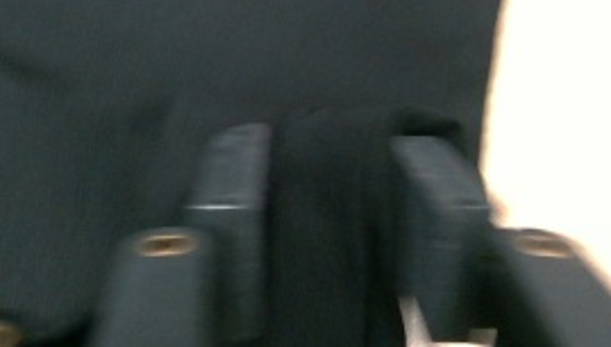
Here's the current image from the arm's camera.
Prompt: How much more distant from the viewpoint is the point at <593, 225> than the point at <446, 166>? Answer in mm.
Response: 50 mm.

